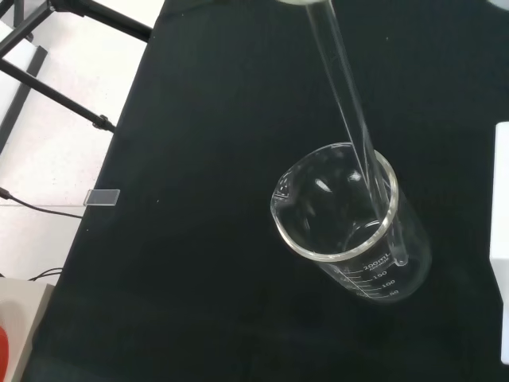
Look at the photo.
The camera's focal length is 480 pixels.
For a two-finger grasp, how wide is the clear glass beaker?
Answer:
6.1 centimetres
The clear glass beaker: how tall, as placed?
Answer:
10.0 centimetres
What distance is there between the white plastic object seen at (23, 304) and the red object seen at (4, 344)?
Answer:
4.1 centimetres
